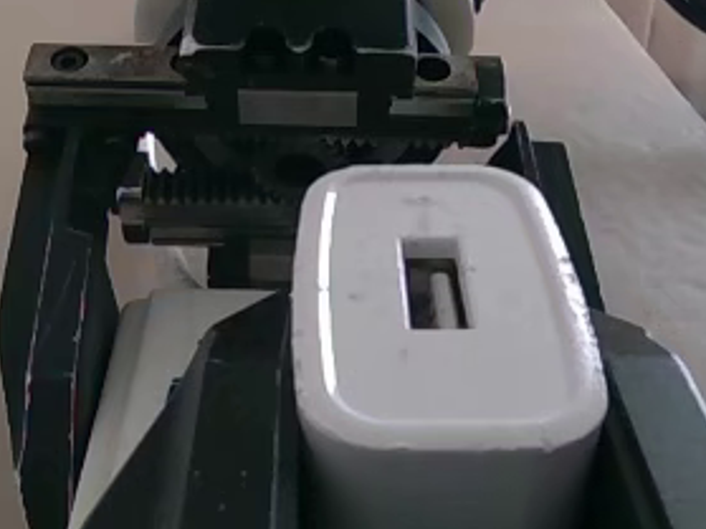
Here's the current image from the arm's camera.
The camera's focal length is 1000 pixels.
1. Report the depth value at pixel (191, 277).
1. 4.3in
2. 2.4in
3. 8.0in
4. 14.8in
3
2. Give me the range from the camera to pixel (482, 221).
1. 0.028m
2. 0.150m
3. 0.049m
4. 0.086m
4
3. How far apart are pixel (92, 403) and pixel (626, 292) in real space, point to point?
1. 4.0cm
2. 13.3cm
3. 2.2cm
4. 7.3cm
2
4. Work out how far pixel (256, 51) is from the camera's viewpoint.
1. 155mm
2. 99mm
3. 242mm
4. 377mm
1
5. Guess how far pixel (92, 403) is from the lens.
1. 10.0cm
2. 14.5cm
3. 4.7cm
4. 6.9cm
2
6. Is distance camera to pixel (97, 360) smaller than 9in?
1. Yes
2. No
1
